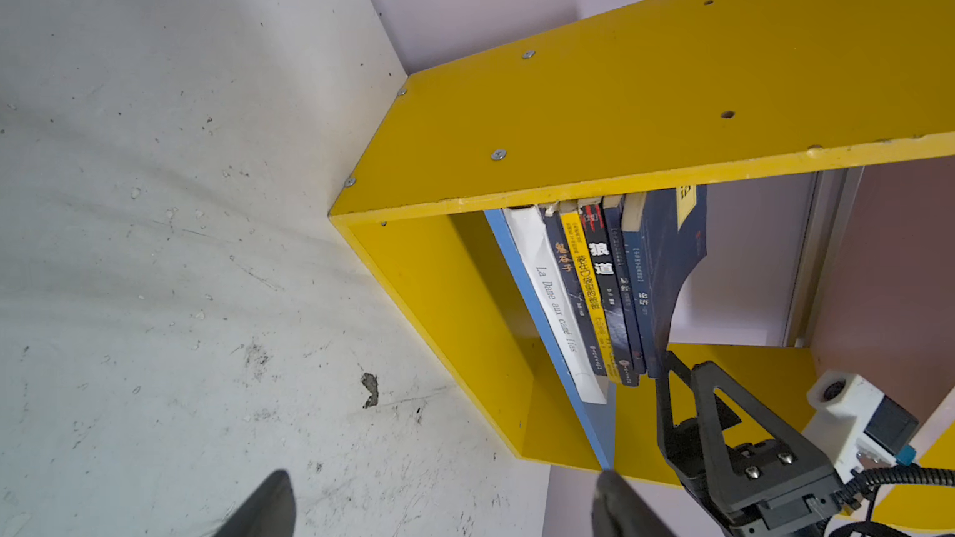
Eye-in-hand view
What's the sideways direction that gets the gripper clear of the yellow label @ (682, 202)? Left
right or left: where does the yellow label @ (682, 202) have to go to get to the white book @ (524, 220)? Left
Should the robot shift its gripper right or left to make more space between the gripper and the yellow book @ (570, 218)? Left
